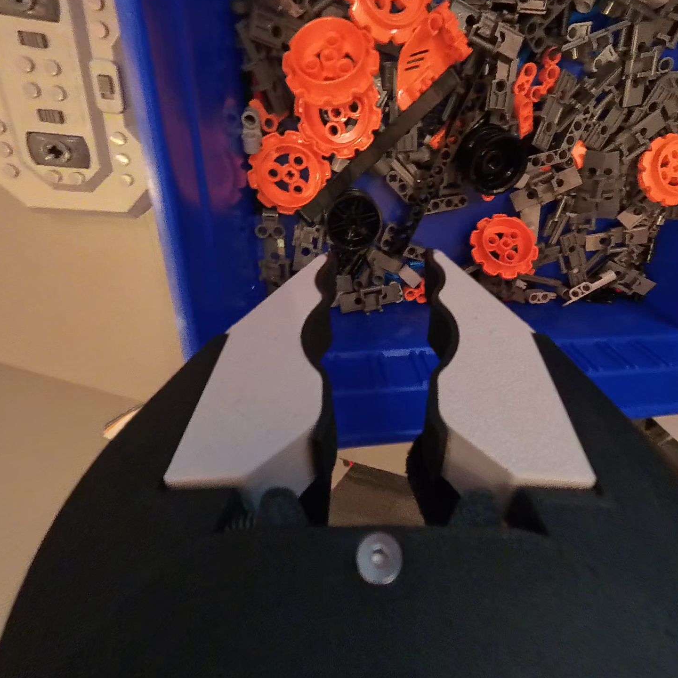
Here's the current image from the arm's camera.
Pixel (141, 19) or the large blue plastic bin near (379, 375): which one is nearer the camera? -> Pixel (141, 19).
Camera distance of the pale grey studded plastic housing near (43, 77) in cm? -> 13.9 cm.
How far does the camera sit from pixel (593, 154) in cm? -> 18.4 cm.
What is the depth value of pixel (140, 212) in cm? -> 18.0 cm.
closer one? pixel (68, 180) / pixel (614, 423) -> Pixel (614, 423).
Length of the straight line joining pixel (140, 212) and the large blue plastic bin near (379, 375) in cm? -> 13.5 cm.
Identify the one closer to the camera: pixel (609, 540) or pixel (452, 136). -> Pixel (609, 540).
